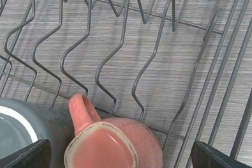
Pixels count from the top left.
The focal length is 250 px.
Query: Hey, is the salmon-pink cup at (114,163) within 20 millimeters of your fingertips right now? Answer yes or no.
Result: Yes
